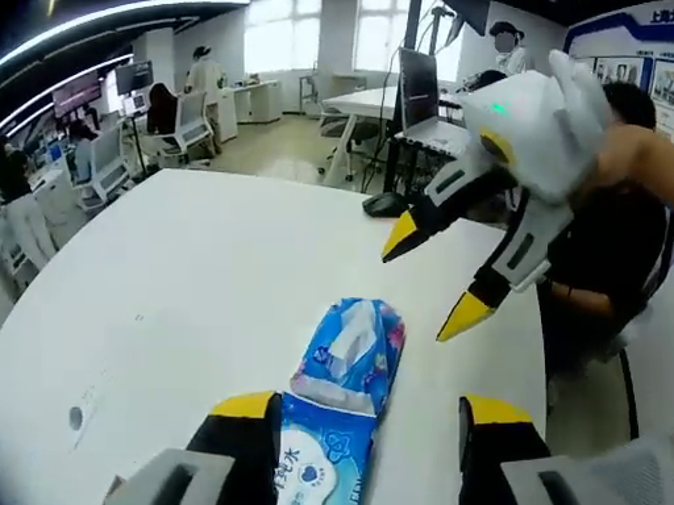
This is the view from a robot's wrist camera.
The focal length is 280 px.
[request] Estimate the camera's range to pixel <525, 308>. Report lengths in centimeters. Roughly is fine. Format: JSON
[reply] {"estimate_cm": 36}
[request] Which is the closer of the two, pixel <531, 407> or pixel <390, 479>? Format: JSON
[reply] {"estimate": "pixel <390, 479>"}
[request] Is the separation between pixel <192, 279> and the camera under 20 cm? Format: JSON
[reply] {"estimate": false}
[request] From the camera's point of view, which is nearer: pixel <175, 407> or pixel <171, 293>? Format: JSON
[reply] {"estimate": "pixel <175, 407>"}
